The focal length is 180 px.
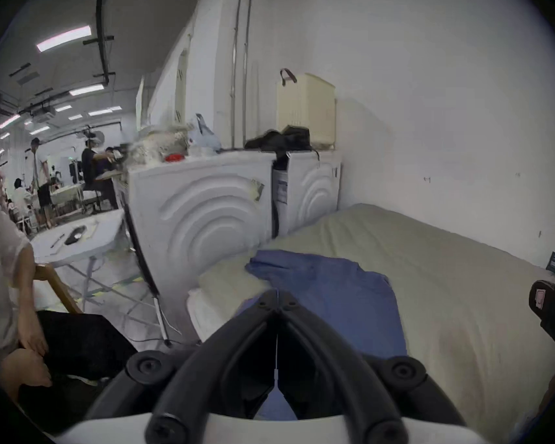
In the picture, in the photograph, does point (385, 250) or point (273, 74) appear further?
point (273, 74)

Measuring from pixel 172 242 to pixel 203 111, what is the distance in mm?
1419

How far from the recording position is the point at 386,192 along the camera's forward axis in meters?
1.105

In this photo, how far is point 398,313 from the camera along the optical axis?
361mm

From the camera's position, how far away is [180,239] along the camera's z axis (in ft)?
1.828

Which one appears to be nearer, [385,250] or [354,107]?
[385,250]

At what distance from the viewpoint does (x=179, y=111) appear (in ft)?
6.364

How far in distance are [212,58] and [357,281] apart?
1895 millimetres

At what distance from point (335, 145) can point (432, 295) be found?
120.4cm

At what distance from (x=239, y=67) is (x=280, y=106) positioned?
2.557 feet

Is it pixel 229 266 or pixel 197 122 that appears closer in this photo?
pixel 229 266

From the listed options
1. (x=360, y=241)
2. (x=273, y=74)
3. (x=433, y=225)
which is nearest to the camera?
(x=360, y=241)

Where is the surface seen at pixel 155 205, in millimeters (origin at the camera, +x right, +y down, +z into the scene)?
(-362, -46, 472)

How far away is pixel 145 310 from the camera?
937 millimetres

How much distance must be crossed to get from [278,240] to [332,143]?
843mm

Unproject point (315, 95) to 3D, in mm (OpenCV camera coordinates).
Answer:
(225, -754, 913)

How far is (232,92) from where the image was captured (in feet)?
4.296

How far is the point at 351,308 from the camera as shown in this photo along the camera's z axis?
400 mm

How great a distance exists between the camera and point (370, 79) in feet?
2.961

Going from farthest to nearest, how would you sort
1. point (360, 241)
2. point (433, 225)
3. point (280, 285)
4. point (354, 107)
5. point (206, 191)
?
point (354, 107), point (433, 225), point (360, 241), point (206, 191), point (280, 285)

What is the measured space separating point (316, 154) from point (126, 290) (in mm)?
1663

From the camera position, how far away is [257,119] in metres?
1.588

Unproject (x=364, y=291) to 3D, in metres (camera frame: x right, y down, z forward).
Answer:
(0.235, 0.191, 0.444)
